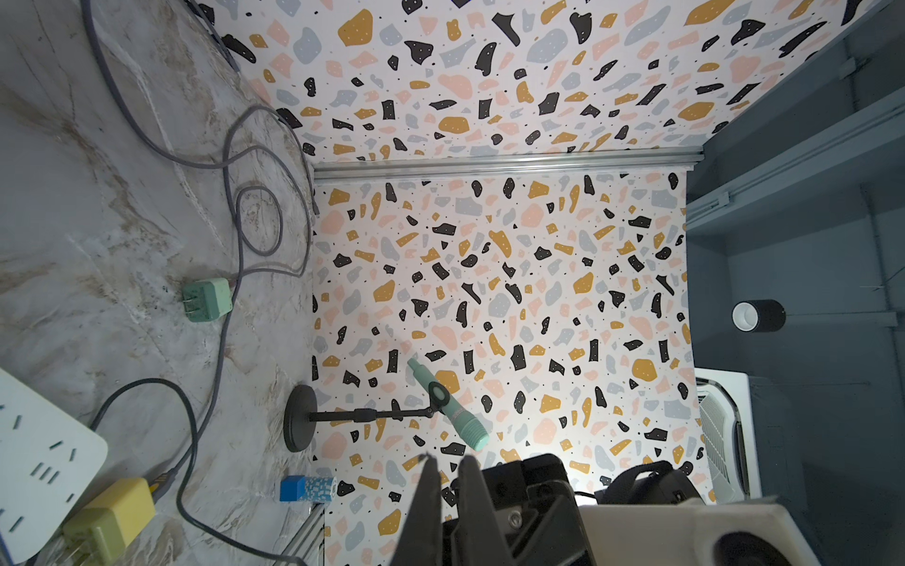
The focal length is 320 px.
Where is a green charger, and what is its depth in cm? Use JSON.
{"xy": [209, 299], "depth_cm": 35.5}
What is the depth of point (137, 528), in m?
0.265
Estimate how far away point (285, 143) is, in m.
0.597
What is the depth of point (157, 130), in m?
0.328
